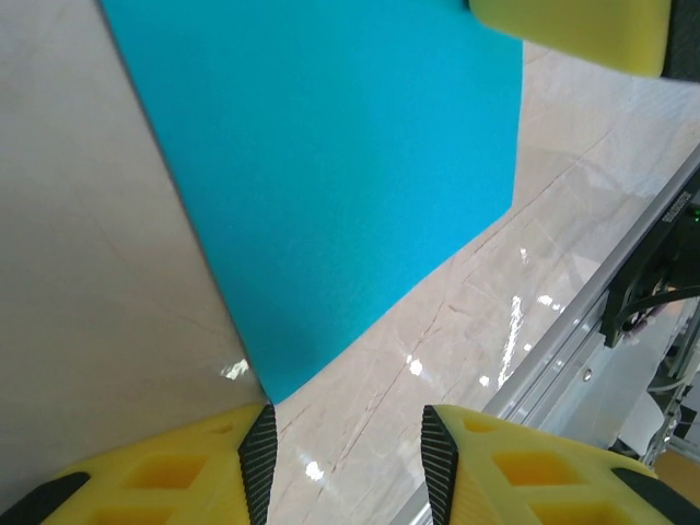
I'd like the distance from the camera to point (311, 139). [cm] Answer in JSON.
=> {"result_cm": 7.5}
Would you say point (538, 294) lies more than 40 cm from where the camera is? Answer in JSON.
=> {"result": false}
In terms of distance to the camera, which is greater: point (312, 126) or point (398, 185)? Answer in JSON.
=> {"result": "point (398, 185)"}
What's the camera's distance to point (477, 35) in cm? Answer in JSON.
=> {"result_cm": 9.5}
Camera distance of point (174, 155) in cm? Answer in JSON.
=> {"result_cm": 6.0}
